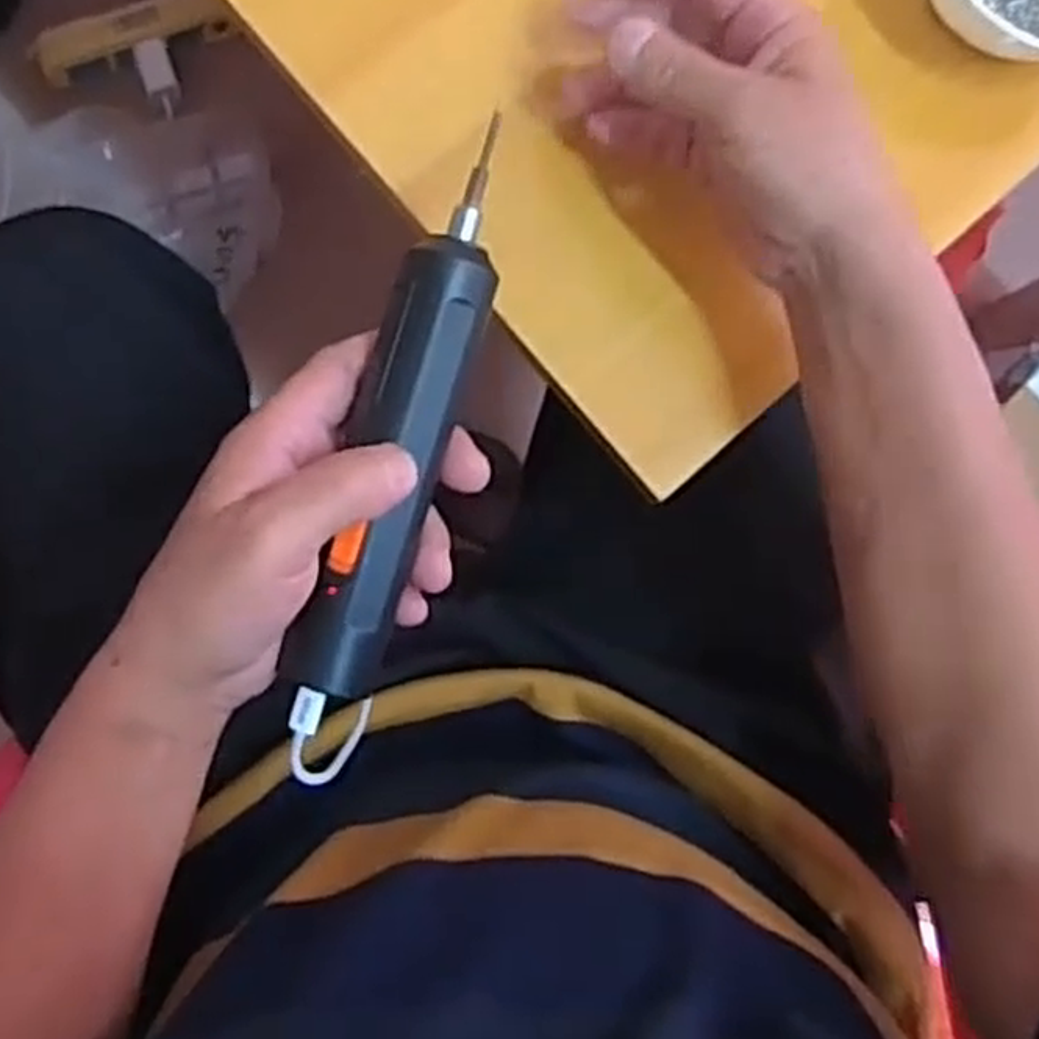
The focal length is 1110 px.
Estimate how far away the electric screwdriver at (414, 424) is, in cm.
39.6
